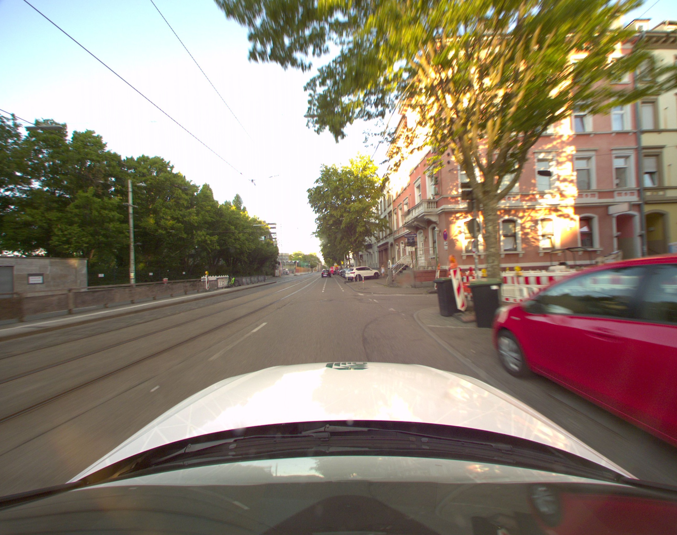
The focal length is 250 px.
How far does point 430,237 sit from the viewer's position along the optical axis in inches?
743

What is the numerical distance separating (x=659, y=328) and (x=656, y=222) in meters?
24.5

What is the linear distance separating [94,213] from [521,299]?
94.4 feet

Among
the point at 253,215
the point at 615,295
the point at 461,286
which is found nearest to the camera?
the point at 615,295

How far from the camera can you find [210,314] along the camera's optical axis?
9.21 metres

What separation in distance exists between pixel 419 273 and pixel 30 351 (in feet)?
52.4

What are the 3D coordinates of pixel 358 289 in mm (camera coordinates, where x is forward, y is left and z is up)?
(16927, -1022, -1569)

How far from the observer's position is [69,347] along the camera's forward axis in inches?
216

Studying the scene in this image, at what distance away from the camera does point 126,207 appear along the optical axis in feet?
84.0

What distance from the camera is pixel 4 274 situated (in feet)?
55.5

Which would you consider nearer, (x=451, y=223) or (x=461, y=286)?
(x=461, y=286)

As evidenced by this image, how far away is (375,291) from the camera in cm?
1509

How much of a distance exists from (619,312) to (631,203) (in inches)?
880

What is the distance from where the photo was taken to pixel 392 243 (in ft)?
108

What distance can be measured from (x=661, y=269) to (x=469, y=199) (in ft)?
20.6

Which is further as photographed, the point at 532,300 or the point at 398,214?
the point at 398,214

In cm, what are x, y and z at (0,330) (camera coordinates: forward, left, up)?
(743, 1006, -186)

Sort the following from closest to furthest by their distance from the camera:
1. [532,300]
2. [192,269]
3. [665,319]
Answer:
[665,319] → [532,300] → [192,269]

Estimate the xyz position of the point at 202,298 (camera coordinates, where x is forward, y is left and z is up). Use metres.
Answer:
(15.26, 8.50, -1.94)

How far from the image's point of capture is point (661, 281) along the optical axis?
180 centimetres

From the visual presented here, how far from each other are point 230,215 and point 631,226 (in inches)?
1696

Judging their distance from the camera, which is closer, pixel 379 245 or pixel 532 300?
pixel 532 300

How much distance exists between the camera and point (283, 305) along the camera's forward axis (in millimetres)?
11178
